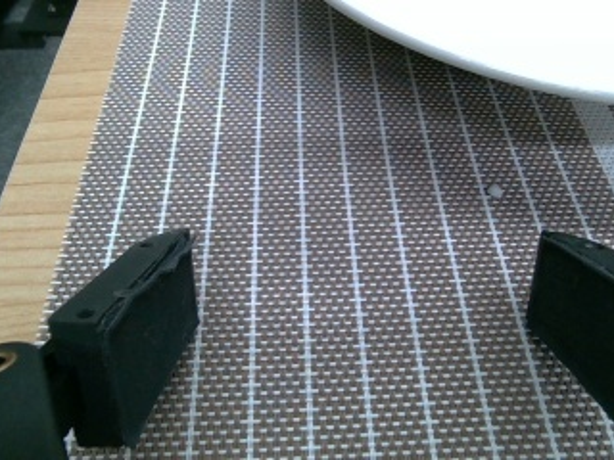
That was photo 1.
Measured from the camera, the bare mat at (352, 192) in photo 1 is 12 cm away.
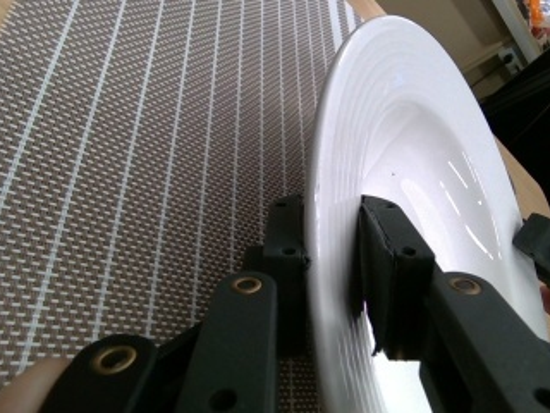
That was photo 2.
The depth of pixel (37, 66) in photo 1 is 109 cm.
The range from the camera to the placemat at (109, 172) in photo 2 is 11 cm.
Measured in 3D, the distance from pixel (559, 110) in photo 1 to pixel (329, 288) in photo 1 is 10 cm.
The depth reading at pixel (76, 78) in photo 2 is 11 cm.
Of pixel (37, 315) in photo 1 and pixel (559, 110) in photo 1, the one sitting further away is pixel (559, 110) in photo 1.
